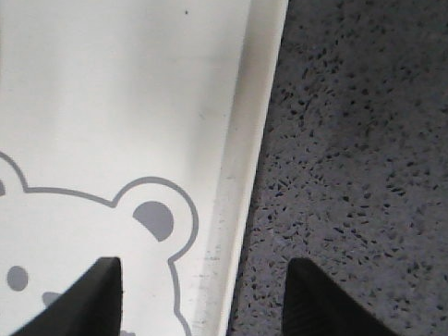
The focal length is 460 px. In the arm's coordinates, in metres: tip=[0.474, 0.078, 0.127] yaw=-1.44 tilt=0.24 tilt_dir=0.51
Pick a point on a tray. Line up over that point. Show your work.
Tray: pixel (106, 93)
Spot straight below the gripper: (218, 227)
Error right in the picture ~ -0.048 m
Error up in the picture ~ 0.053 m
Picture right, in the arm's axes = (cos(yaw), sin(yaw)) = (cos(-1.44), sin(-1.44)) = (0.130, -0.991)
Picture up, in the arm's axes = (-sin(yaw), cos(yaw)) = (0.991, 0.130)
Move = error right * picture right + error up * picture up = -0.048 * (0.130, -0.991) + 0.053 * (0.991, 0.130) = (0.046, 0.054) m
New position = tip + move = (0.474, 0.078) + (0.046, 0.054) = (0.520, 0.132) m
Distance to move = sqrt(0.046**2 + 0.054**2) = 0.071 m
Lined up before moving (within 0.02 m)? 0.071 >= 0.02, so no
